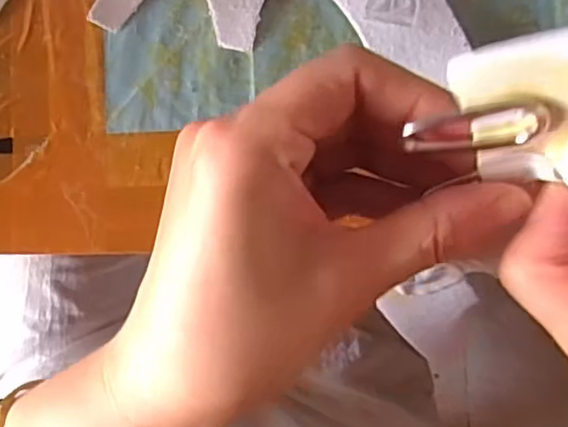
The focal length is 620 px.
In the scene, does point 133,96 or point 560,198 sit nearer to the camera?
point 560,198

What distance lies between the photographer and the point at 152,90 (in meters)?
0.262

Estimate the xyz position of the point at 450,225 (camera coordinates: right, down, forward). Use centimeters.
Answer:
(4.3, 0.3, 17.8)

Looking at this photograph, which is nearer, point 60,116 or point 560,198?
point 560,198

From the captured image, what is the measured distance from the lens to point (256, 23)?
26.5cm

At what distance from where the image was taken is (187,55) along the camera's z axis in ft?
0.867

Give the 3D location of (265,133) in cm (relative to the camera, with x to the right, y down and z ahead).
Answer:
(-0.5, -2.1, 16.1)

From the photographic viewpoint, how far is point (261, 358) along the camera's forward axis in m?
0.167

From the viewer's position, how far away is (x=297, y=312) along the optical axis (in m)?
0.167

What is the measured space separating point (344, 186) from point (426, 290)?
3.05 inches

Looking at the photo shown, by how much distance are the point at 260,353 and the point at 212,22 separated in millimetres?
156

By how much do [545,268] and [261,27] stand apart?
15.0 centimetres

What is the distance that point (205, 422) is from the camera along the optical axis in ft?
0.566

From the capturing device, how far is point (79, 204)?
10.05 inches

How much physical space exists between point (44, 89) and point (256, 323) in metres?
0.159

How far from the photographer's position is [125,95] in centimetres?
26.1

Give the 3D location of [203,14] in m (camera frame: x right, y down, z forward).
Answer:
(-0.035, -0.086, 0.266)

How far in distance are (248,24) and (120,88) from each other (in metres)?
0.061

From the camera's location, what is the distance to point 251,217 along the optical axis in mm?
163
